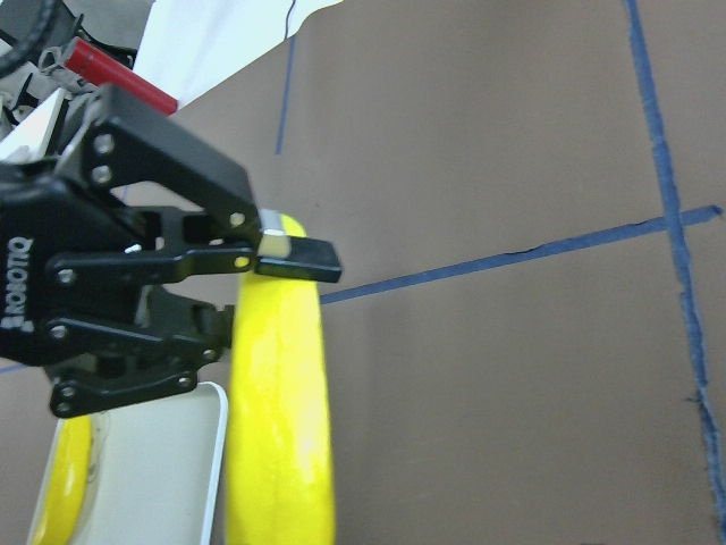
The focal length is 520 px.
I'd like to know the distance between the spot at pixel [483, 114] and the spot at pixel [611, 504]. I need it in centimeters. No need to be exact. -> approx. 32 centimeters
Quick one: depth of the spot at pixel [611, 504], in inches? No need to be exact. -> approx. 12 inches
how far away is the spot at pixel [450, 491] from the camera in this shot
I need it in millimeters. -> approx. 365 millimeters
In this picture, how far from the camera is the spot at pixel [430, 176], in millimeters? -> approx. 473 millimeters
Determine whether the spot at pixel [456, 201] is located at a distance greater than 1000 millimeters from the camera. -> no
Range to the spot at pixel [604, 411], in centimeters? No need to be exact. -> approx. 32 centimeters
